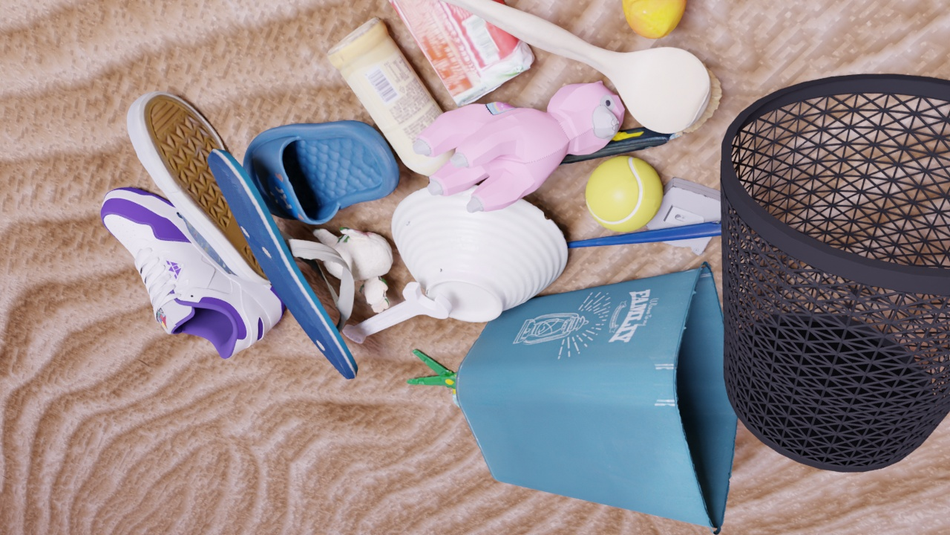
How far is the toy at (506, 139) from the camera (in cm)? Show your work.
Edges: (415, 151), (625, 108)
Physical size across the view ≈ 17.6 cm
Size in the image = √((625 - 415)² + (151 - 108)²) = 214 px
Focal length ≈ 680 px
Distance = focal length · physical size / size in the image = 680 · 17.6 / 214 = 55.9 cm
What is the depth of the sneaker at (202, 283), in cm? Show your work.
Edges: (102, 202), (261, 339)
Physical size across the view ≈ 24.6 cm
Size in the image = √((261 - 102)² + (339 - 202)²) = 210 px
Distance = focal length · physical size / size in the image = 680 · 24.6 / 210 = 79.7 cm
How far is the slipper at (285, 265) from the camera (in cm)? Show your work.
Edges: (215, 149), (346, 378)
Physical size across the view ≈ 27.3 cm
Size in the image = √((346 - 215)² + (378 - 149)²) = 264 px
Distance = focal length · physical size / size in the image = 680 · 27.3 / 264 = 70.3 cm
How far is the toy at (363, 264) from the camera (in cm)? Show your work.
Edges: (312, 233), (388, 299)
Physical size across the view ≈ 10.8 cm
Size in the image = √((388 - 312)² + (299 - 233)²) = 101 px
Distance = focal length · physical size / size in the image = 680 · 10.8 / 101 = 72.7 cm
